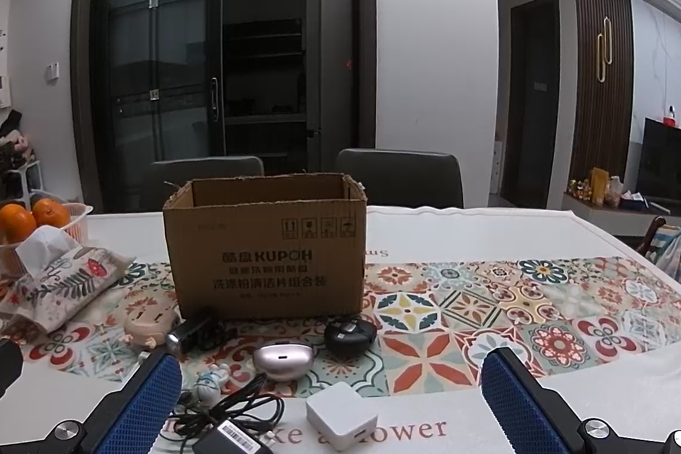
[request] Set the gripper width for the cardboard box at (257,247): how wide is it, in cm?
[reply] 22.3 centimetres
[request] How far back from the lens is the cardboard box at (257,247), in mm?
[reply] 395 millimetres
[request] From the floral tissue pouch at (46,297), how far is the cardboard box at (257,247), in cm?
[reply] 30.9 centimetres
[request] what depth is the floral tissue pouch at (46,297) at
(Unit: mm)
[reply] 378 millimetres
